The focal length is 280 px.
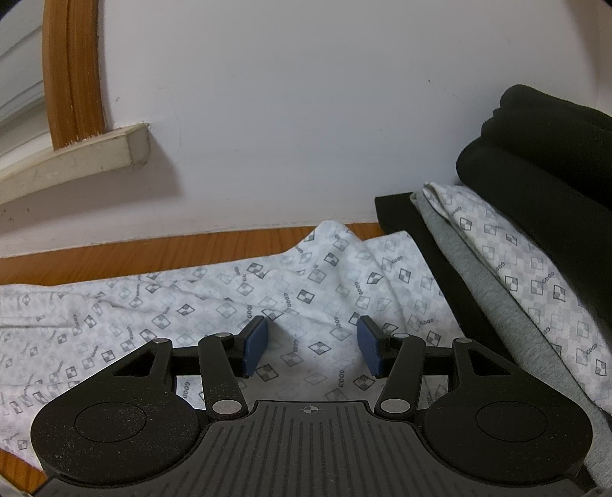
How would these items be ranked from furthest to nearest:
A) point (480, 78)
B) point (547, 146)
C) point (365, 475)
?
point (480, 78)
point (547, 146)
point (365, 475)

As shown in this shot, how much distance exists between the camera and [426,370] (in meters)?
0.08

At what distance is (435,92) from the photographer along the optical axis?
0.18m

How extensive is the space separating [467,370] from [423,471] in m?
0.04

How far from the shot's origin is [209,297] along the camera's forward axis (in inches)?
6.68

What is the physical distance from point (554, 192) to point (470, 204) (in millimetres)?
68

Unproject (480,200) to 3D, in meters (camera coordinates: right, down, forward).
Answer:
(0.130, -0.045, 0.191)

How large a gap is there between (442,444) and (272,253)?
193mm

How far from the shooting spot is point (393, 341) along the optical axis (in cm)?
9.8

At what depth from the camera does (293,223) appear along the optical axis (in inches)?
9.81

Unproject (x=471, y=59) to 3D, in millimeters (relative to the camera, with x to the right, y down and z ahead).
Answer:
(126, -160, 162)

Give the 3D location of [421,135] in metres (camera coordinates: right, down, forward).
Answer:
(0.089, -0.102, 0.208)

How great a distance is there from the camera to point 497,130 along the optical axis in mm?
169

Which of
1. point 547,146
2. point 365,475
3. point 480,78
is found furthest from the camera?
point 480,78

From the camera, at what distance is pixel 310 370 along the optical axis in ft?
0.45

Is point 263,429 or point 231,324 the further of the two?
point 231,324

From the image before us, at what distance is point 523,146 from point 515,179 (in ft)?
0.08

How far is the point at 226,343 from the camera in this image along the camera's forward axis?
3.69 inches

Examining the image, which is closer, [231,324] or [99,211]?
[231,324]

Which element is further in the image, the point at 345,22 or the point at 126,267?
the point at 126,267

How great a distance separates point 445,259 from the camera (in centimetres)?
19.1

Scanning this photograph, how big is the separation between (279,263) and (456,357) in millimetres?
137

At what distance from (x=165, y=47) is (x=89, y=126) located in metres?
0.09
